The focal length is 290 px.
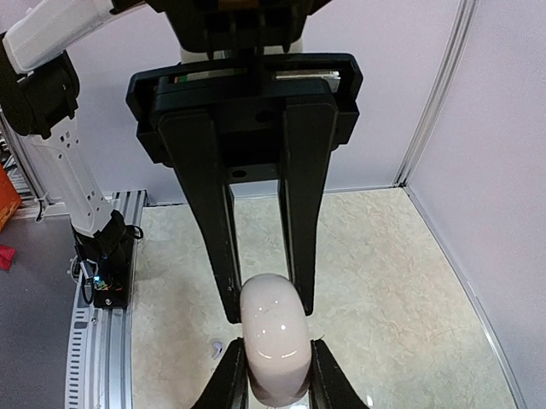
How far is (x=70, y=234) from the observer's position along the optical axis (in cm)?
56.3

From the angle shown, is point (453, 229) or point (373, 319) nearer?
point (373, 319)

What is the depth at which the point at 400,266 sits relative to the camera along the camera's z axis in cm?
59.4

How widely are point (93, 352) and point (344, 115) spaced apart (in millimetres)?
535

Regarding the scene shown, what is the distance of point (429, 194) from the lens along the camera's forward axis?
72.4 centimetres

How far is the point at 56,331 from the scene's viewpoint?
15.98 inches

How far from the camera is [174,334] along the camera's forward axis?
45.0 centimetres

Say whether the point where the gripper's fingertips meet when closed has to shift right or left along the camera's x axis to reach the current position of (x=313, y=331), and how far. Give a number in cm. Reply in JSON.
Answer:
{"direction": "right", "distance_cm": 6.9}

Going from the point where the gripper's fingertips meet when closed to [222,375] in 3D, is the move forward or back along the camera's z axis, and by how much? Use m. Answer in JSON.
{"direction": "back", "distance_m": 0.024}

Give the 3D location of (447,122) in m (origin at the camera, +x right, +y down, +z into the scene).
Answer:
(0.435, -0.204, 0.623)

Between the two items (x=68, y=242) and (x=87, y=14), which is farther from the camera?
(x=68, y=242)

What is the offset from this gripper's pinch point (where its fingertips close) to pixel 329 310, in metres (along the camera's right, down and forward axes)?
(0.102, 0.148, 0.420)

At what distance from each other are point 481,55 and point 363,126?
34.3cm

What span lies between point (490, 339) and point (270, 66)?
27.18 inches

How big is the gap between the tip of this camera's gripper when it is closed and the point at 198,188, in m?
0.064

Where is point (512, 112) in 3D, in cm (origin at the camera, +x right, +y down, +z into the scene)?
(47.7, -18.3, 42.7)

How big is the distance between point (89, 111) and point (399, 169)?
2.704ft

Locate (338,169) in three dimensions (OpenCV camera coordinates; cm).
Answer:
(17.0, -8.9, 76.0)

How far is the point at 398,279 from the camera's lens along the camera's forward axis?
1.873ft

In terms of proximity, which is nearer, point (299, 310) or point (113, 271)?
point (299, 310)

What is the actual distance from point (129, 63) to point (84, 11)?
13.55 inches

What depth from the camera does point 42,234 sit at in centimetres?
54.9

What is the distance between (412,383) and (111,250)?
0.580 metres

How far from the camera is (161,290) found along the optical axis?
0.507 metres

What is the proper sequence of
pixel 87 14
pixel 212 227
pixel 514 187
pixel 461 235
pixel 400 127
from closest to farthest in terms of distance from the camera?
pixel 212 227, pixel 87 14, pixel 514 187, pixel 461 235, pixel 400 127

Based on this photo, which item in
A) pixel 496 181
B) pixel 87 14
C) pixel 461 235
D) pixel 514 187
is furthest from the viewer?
pixel 461 235

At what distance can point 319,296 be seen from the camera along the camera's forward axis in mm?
532
